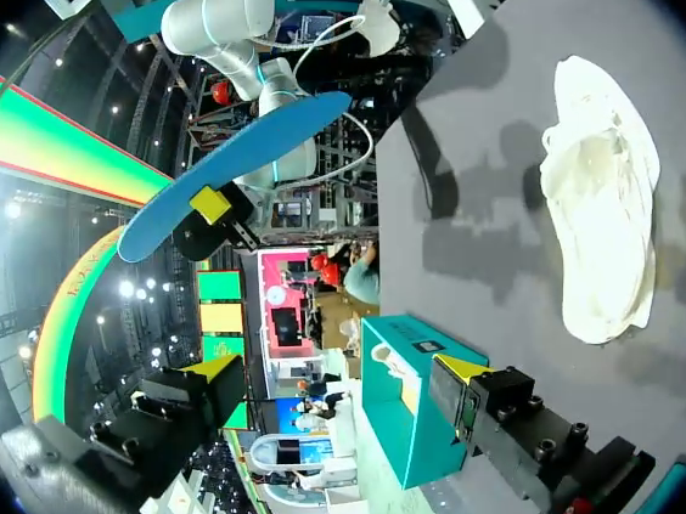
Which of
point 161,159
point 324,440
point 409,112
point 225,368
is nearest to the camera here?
point 225,368

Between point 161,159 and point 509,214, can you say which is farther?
point 161,159

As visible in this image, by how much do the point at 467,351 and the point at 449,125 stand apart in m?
0.46

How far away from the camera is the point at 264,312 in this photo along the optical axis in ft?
20.19

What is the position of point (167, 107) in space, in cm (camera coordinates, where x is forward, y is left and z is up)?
(410.1, 401.7, 345.2)

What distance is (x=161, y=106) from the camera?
405.7 centimetres

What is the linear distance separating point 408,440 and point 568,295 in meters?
0.57

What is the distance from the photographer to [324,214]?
8.204 feet

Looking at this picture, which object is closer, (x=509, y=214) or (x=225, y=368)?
(x=225, y=368)

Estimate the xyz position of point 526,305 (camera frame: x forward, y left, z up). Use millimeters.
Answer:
(298, -264, -68)

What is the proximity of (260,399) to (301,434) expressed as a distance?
147.2 centimetres

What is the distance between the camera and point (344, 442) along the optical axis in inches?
173.06

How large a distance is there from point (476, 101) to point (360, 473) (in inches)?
248.75

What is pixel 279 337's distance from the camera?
605.2 cm

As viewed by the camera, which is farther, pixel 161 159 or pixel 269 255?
pixel 269 255

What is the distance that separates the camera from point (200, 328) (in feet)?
20.22

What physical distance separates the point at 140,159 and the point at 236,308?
14.438 feet

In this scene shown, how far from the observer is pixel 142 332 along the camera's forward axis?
435.9 centimetres

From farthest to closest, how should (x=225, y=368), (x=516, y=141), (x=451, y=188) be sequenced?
(x=451, y=188) → (x=516, y=141) → (x=225, y=368)

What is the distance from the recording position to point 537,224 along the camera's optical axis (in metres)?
0.28

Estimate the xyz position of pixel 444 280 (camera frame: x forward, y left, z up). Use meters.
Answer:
(0.530, -0.221, -0.049)

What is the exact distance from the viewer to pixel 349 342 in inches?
122.35

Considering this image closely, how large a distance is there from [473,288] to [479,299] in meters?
0.03
